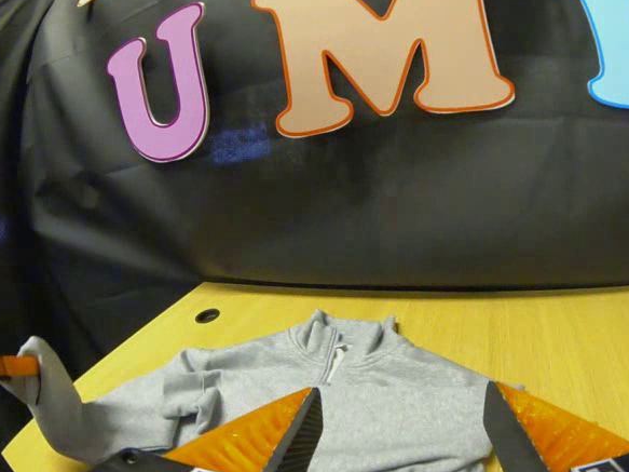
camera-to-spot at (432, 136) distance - 47.5 centimetres
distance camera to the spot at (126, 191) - 69.0 centimetres
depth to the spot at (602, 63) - 31.9 centimetres
